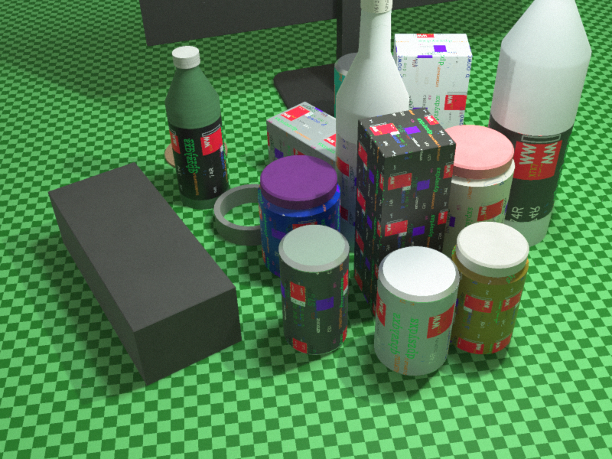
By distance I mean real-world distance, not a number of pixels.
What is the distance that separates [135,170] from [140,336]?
0.254m

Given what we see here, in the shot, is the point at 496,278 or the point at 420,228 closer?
the point at 496,278

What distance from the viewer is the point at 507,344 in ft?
2.401

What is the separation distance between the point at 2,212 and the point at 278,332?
16.27 inches

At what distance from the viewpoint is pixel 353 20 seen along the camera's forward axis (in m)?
1.030

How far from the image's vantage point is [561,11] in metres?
0.691

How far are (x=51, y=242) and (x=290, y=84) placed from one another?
45.7cm

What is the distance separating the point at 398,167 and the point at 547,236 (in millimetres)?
304

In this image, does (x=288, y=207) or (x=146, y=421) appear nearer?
(x=146, y=421)

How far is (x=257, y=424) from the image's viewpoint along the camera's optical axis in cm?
67.3

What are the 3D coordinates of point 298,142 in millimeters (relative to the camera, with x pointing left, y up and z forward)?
(9, 107, 899)

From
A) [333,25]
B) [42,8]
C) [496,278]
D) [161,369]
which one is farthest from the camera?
[42,8]

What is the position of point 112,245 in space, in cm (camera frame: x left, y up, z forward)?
(19.9, -1.7, 75.0)

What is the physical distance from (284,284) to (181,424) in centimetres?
16.0

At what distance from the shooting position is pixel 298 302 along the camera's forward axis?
68.7cm

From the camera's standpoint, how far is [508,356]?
72.9 cm

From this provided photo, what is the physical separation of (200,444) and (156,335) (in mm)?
107

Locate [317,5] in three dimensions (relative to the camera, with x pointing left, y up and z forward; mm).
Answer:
(-16, 316, 1029)

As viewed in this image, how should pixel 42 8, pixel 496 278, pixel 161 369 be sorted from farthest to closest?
pixel 42 8, pixel 161 369, pixel 496 278

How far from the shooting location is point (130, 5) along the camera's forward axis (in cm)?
141.6

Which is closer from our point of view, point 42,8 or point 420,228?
point 420,228

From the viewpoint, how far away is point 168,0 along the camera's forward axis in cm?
96.3

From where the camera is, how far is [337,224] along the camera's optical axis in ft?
2.602
